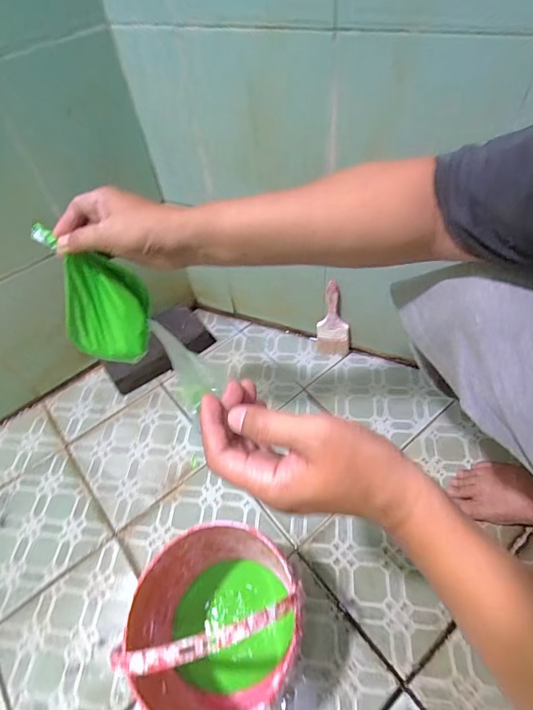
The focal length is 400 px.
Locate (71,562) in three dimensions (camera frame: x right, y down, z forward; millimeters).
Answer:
(-302, 322, 621)

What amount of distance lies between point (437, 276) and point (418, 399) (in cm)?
36.1

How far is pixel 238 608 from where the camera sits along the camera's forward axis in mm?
557

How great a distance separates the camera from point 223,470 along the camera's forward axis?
0.814 ft

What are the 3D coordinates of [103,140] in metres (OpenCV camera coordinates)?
(-0.245, -0.323, 0.602)

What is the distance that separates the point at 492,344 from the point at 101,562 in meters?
0.62

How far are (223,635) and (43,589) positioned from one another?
1.410ft

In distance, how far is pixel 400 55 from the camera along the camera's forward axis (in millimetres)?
418

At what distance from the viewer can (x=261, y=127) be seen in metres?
0.55

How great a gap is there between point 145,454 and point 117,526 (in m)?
0.12

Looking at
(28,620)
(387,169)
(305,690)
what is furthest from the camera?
(28,620)

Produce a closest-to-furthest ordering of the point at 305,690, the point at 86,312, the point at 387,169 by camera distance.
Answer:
the point at 387,169, the point at 86,312, the point at 305,690

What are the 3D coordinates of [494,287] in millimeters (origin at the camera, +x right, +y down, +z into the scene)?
(199, -59, 350)

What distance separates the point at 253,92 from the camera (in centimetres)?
51.2

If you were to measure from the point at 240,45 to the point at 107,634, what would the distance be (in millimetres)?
782

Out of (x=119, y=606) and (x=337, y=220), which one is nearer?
(x=337, y=220)

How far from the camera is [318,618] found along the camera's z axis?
21.80 inches

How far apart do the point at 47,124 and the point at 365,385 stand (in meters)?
0.66

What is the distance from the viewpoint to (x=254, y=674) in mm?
517

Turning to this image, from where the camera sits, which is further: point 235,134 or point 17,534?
point 17,534

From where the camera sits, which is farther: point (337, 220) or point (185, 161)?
point (185, 161)

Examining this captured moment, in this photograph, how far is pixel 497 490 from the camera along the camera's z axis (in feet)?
1.95

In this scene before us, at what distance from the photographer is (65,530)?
65.4 centimetres
